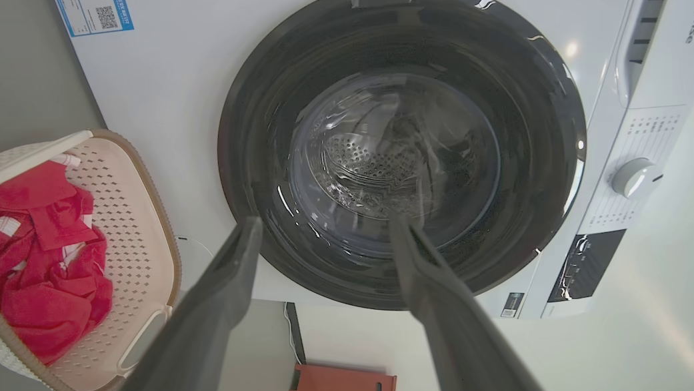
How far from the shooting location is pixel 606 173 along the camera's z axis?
0.499 m

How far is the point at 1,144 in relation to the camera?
0.392m

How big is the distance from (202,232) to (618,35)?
28.29 inches

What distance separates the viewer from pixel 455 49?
411mm

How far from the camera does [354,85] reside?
0.472 meters

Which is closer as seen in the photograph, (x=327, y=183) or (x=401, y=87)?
(x=401, y=87)

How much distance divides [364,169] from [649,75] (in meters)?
0.411

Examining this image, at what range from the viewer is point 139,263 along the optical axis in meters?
0.523

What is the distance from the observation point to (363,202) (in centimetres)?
60.7

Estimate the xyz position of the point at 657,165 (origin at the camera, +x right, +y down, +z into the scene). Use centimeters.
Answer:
(44.9, -4.3, 47.7)

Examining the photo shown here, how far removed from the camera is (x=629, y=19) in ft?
1.316

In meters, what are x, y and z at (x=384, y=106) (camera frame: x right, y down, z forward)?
(0.057, -0.137, 0.505)

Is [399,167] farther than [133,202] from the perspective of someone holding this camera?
Yes

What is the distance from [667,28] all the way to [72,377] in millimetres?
881

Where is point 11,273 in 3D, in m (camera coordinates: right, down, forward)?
(-0.432, 0.100, 0.382)

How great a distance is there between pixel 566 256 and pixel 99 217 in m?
0.781

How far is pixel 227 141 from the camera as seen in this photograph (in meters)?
0.495

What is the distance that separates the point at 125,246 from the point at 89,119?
225 millimetres

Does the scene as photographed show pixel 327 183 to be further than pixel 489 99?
Yes

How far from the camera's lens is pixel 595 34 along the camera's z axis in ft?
1.353

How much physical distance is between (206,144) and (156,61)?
0.466 ft
